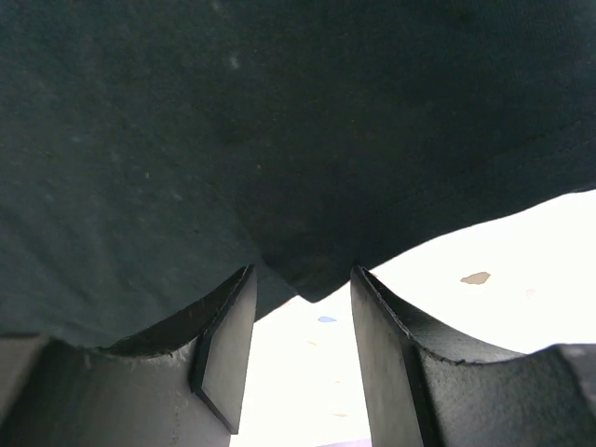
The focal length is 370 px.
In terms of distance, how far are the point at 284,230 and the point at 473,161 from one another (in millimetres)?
76

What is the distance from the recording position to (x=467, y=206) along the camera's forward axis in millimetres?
119

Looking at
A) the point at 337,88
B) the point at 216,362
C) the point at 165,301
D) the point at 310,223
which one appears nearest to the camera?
the point at 216,362

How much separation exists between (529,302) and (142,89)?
180mm

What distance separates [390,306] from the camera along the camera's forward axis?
9.8cm

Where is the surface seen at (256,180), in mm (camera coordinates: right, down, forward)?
(-18, -18, 137)

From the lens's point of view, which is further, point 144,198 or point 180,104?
point 144,198

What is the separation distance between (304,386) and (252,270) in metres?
0.157

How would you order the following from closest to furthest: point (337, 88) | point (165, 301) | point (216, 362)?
1. point (216, 362)
2. point (337, 88)
3. point (165, 301)

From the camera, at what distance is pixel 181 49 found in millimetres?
108

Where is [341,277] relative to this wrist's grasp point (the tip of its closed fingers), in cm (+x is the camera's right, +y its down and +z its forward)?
(1.7, 0.3, 0.9)

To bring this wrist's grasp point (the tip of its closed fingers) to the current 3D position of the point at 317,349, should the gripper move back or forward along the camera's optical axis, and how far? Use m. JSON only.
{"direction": "forward", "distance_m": 0.073}

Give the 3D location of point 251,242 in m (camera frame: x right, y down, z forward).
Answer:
(-0.023, 0.006, 0.161)

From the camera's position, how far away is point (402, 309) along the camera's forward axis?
0.097 metres

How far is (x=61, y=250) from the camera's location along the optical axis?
0.190m

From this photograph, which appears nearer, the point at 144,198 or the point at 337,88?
the point at 337,88

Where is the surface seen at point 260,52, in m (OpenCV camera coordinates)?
(-0.013, -0.051, 0.104)

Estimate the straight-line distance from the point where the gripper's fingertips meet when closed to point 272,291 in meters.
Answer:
0.032

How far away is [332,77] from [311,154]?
27 millimetres

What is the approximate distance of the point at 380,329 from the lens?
0.092 m

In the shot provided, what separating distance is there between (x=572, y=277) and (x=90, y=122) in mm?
199

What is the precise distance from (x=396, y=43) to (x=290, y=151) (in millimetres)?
47

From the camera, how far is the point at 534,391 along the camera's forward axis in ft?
0.117

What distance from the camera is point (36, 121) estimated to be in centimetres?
13.6

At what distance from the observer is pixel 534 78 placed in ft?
0.305

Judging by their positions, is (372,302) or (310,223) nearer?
(372,302)

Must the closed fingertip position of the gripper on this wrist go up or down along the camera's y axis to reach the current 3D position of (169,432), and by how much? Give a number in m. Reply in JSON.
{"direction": "down", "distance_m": 0.017}
